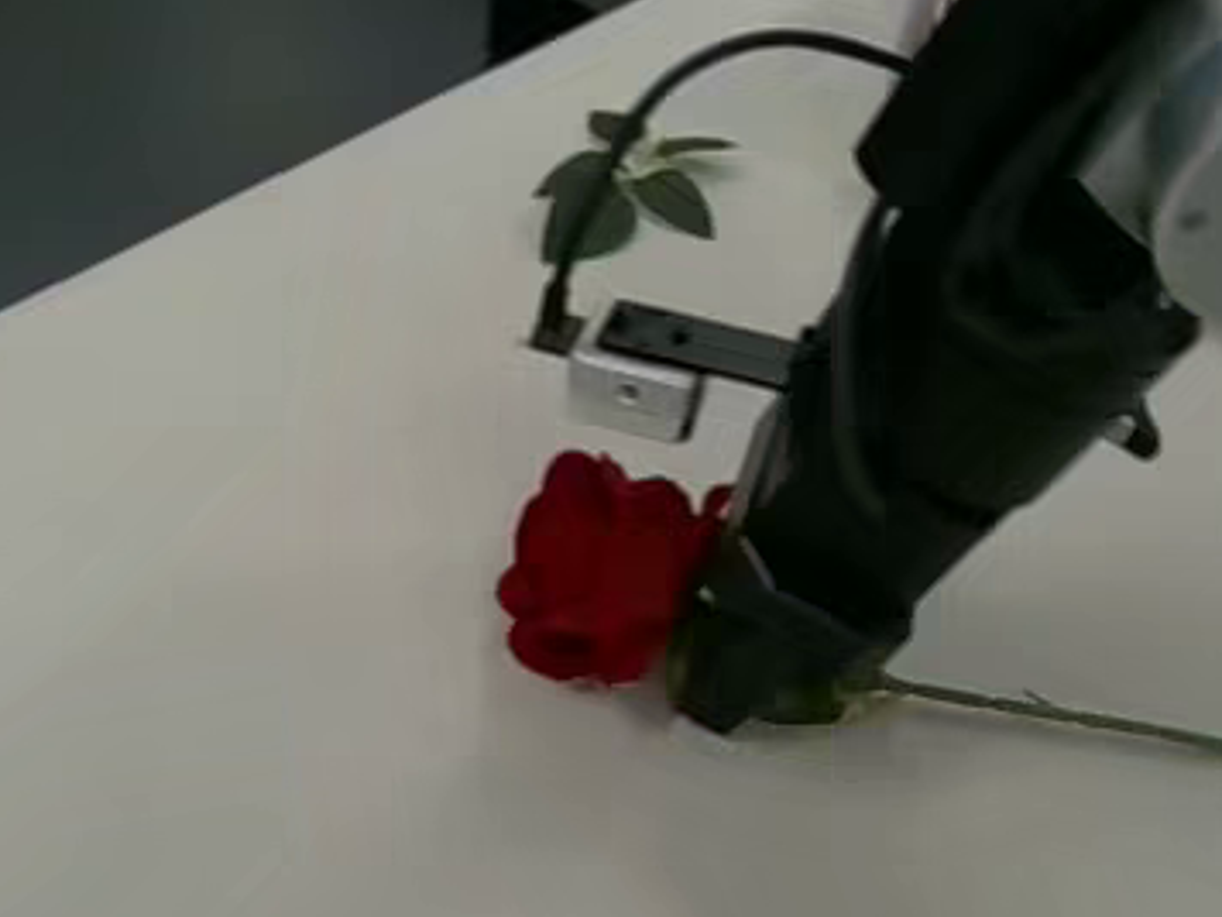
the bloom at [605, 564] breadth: 7 centimetres.
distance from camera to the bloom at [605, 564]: 44 centimetres.
